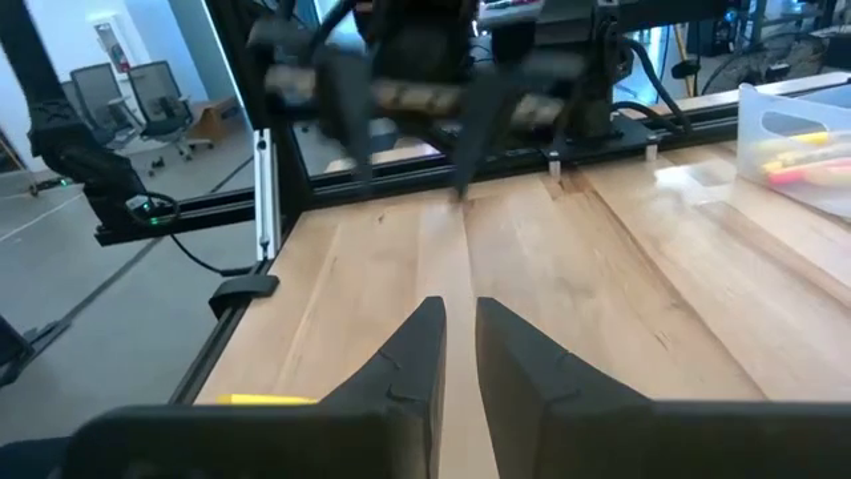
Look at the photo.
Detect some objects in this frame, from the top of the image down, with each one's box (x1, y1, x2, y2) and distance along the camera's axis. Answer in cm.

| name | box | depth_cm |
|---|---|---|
| black office chair | [128, 61, 193, 161] | 385.8 |
| black office chair | [62, 64, 140, 149] | 357.5 |
| clear plastic bin | [737, 85, 851, 218] | 33.8 |
| yellow marker | [791, 132, 831, 145] | 32.1 |
| pink marker | [767, 158, 851, 186] | 35.1 |

